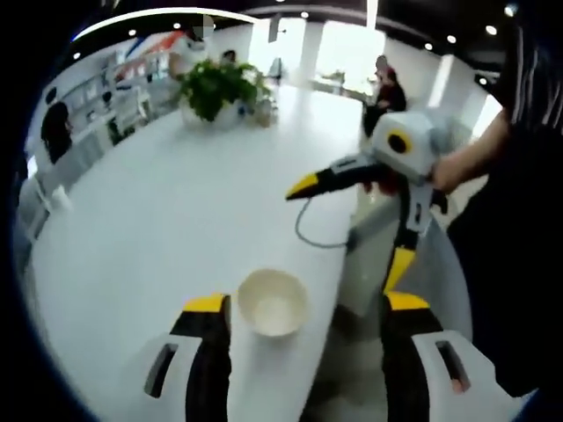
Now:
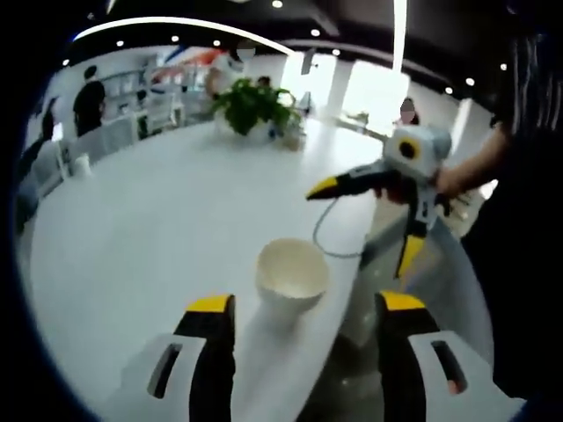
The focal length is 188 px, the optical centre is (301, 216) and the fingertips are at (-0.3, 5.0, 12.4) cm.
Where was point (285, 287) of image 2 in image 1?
[266, 326]
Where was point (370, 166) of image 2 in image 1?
[355, 159]
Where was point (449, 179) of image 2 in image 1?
[447, 174]
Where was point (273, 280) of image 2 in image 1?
[253, 318]
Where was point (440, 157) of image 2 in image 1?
[437, 151]
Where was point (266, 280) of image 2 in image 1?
[247, 317]
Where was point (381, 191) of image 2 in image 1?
[368, 184]
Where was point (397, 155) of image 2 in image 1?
[385, 148]
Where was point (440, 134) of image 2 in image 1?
[438, 124]
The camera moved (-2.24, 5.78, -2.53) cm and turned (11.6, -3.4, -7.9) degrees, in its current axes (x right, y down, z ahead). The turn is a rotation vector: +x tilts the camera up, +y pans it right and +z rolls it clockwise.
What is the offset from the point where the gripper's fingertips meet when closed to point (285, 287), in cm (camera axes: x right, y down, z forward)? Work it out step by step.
Match in image 1: (266, 326)
Lens distortion: too large to triangulate
Estimated depth ≈ 16.2 cm
Right of the camera ≈ -1.5 cm
Down from the camera ≈ 6.5 cm
Offset = (right, down, depth) - fingertips = (-1.5, 6.5, 16.2) - (-0.3, 5.0, 12.4) = (-1.2, 1.5, 3.8) cm
Between the fingers? no
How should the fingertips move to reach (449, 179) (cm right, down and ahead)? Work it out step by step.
Match in image 1: (447, 174)
Lens distortion: too large to triangulate
Estimated depth ≈ 21.2 cm
Right of the camera ≈ 21.9 cm
Down from the camera ≈ -5.5 cm
Offset = (right, down, depth) - fingertips = (21.9, -5.5, 21.2) - (-0.3, 5.0, 12.4) = (22.2, -10.5, 8.8) cm
Between the fingers? no
